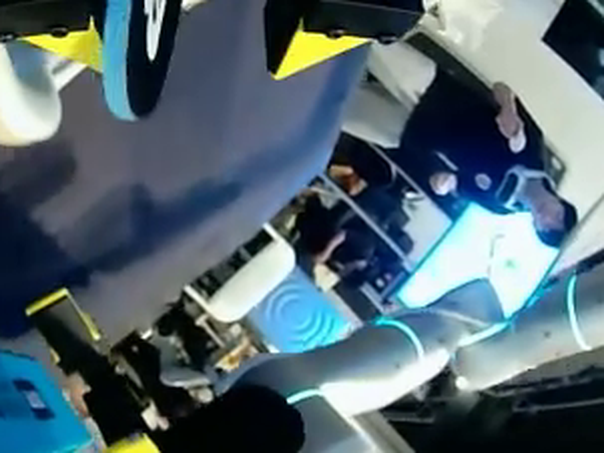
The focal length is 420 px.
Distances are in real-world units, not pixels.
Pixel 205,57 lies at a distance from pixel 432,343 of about forty-three centimetres.
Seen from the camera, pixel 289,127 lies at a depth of fifty-nine centimetres.
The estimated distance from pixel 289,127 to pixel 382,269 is three hundred fifty-four centimetres.
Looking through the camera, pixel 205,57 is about thirty-one centimetres away.
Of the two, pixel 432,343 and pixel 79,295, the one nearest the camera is pixel 79,295.
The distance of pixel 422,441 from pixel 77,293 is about six hundred sixty-seven centimetres.
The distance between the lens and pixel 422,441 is five hundred eighty-two centimetres.
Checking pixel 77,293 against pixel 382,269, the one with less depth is pixel 77,293.
